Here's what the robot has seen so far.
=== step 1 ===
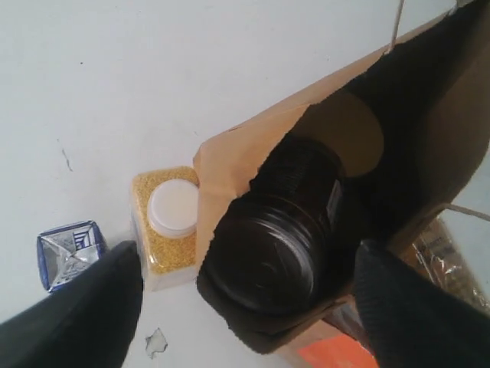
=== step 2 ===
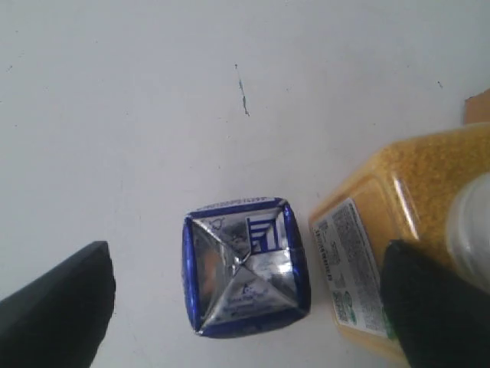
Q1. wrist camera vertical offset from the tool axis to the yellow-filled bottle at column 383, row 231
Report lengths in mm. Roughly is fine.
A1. up by 7

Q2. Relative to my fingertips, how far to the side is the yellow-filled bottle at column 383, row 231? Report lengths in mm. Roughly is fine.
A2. right by 45

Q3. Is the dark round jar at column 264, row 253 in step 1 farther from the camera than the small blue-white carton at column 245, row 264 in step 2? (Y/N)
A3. Y

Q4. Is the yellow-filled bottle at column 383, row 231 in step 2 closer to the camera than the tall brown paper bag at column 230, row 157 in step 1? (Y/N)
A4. Y

